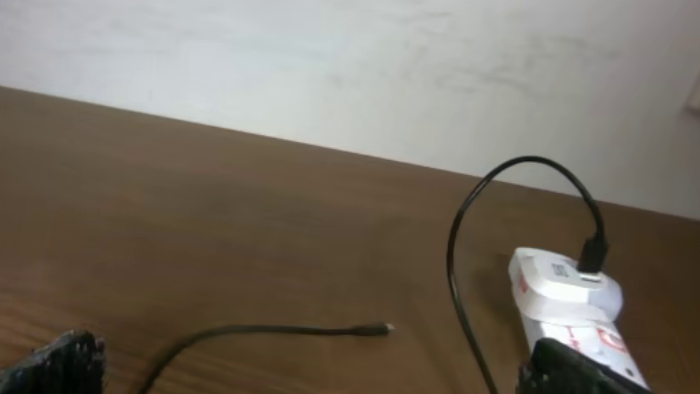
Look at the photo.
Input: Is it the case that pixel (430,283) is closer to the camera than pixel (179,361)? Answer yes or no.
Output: No.
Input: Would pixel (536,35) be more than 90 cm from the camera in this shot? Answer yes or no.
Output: No.
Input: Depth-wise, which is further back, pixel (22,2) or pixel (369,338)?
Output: pixel (22,2)
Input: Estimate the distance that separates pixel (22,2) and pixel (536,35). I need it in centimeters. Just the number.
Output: 68.1
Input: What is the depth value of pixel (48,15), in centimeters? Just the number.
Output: 58.9
